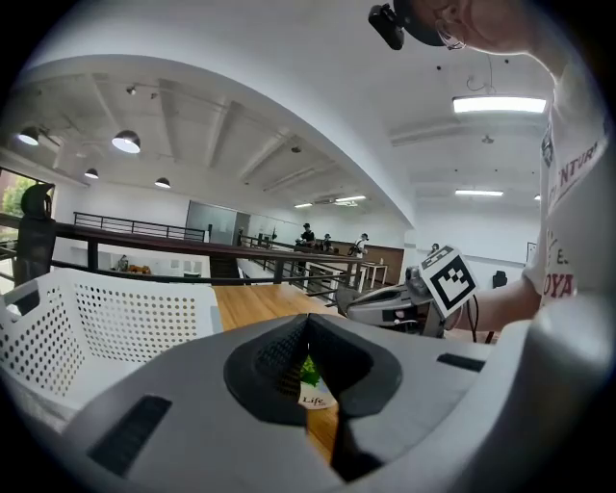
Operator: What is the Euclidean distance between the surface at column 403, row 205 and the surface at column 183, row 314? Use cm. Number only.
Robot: 391.0
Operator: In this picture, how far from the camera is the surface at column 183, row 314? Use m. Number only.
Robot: 0.212
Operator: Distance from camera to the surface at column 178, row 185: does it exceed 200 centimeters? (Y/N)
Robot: Y
